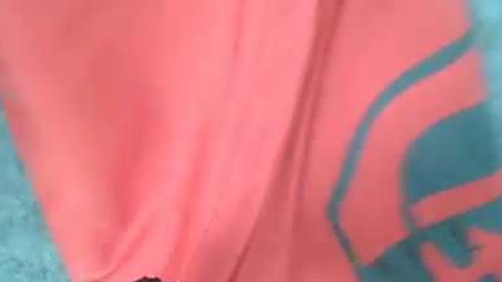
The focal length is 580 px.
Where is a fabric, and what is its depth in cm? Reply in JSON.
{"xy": [238, 82], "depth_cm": 14.8}
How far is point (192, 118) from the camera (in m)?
0.154
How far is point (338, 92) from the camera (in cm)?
15.1
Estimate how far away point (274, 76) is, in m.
0.146
